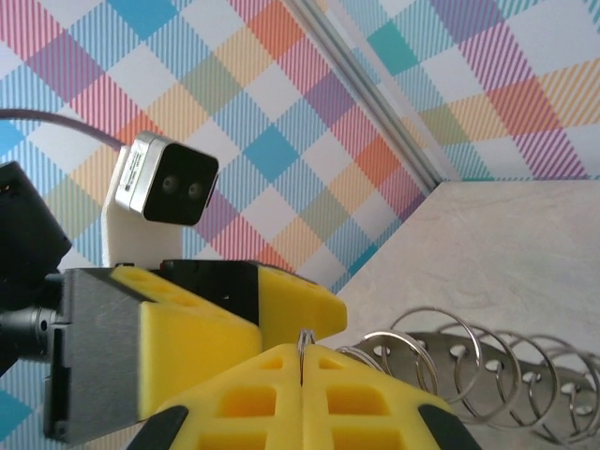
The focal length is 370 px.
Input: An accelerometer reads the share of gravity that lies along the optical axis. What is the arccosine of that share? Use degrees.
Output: 73°
